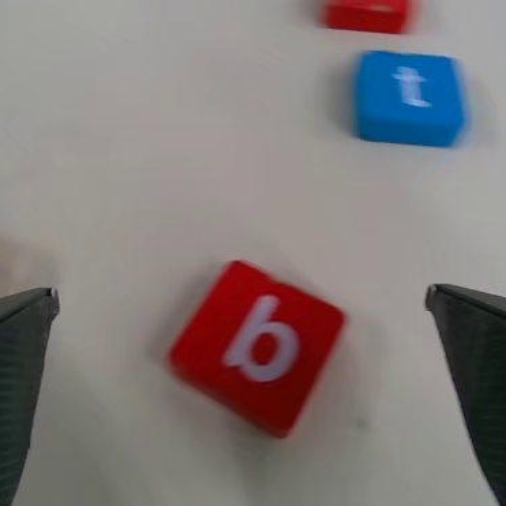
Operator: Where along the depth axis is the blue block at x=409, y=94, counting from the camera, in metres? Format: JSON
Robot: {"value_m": 0.161}
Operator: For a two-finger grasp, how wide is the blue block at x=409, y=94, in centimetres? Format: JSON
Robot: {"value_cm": 3.2}
